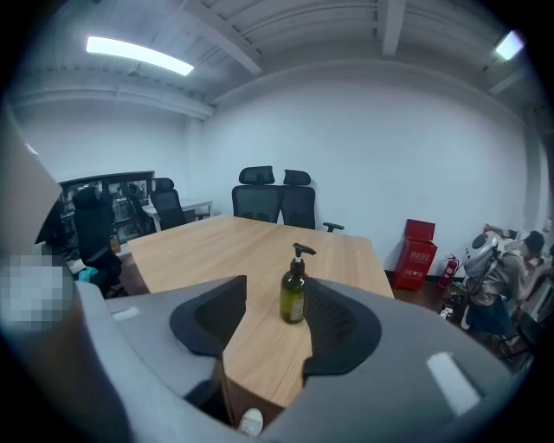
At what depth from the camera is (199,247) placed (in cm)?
54.1

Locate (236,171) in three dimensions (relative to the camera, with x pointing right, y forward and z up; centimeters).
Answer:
(-56.7, 168.7, 66.6)

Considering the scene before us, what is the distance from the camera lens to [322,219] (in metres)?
1.39

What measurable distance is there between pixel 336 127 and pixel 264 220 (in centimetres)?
115.1

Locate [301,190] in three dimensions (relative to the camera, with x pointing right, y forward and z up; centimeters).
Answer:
(24.5, 132.7, 30.7)

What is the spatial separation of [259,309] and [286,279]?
0.13m

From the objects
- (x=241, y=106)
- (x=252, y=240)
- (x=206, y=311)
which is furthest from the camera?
(x=241, y=106)

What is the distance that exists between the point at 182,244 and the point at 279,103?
1.71 metres

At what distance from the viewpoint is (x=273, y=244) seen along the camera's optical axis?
63.0 cm

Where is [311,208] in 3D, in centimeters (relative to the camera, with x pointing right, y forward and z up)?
(34.9, 135.2, 12.9)

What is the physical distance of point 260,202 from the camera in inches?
42.38

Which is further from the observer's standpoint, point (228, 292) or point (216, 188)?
point (216, 188)

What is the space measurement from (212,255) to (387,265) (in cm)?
169.0

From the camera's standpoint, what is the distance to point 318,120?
1.13m

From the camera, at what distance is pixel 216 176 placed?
1.84 metres

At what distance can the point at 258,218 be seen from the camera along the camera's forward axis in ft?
3.54

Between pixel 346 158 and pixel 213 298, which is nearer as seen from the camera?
pixel 213 298

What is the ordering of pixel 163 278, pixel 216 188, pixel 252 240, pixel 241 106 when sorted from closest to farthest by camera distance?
pixel 163 278 < pixel 252 240 < pixel 241 106 < pixel 216 188

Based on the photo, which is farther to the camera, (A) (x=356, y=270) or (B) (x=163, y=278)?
(A) (x=356, y=270)

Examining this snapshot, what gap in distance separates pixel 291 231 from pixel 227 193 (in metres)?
1.40

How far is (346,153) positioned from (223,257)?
53.15 inches

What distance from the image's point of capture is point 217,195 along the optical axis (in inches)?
75.35

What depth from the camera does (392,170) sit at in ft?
3.15
